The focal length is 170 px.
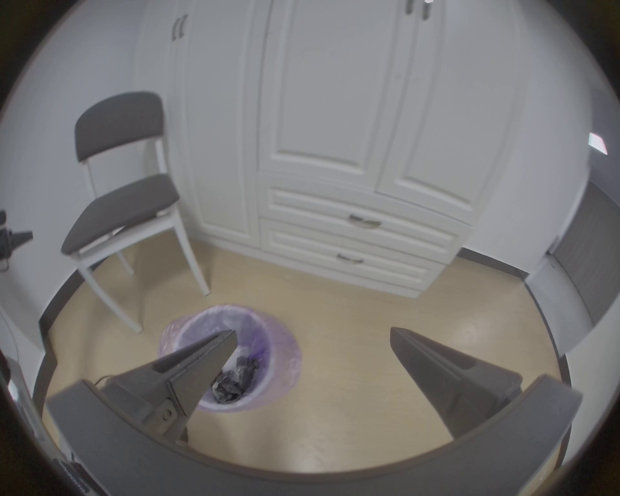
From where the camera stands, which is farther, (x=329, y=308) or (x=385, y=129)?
(x=329, y=308)

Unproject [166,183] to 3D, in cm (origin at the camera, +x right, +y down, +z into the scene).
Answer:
(-47.0, -21.2, 42.3)

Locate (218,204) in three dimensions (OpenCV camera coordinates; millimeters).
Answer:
(-400, -193, 670)

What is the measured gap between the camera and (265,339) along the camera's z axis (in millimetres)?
329

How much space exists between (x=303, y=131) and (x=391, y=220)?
39.4 cm

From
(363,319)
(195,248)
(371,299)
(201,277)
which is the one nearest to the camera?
(201,277)

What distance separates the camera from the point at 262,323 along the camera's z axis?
352mm

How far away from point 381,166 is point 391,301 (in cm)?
59.1

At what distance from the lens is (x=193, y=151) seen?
0.533m

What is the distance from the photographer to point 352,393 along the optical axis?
42.3 cm

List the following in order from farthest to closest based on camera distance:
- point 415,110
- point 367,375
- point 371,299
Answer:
point 371,299, point 367,375, point 415,110

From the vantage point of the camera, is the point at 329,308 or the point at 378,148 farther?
the point at 329,308

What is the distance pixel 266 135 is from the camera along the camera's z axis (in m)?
0.455

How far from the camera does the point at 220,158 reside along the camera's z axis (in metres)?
0.534

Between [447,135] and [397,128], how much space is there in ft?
0.481

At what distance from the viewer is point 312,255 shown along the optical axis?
71.4 centimetres

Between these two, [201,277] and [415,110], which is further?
[201,277]

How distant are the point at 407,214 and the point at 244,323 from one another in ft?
1.868

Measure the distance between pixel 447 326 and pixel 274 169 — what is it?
40.01 inches

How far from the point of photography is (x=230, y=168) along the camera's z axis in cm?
55.0

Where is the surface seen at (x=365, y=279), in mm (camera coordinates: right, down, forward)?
(254, 141, 733)

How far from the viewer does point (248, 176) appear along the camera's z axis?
556mm

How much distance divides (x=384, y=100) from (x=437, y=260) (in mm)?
580
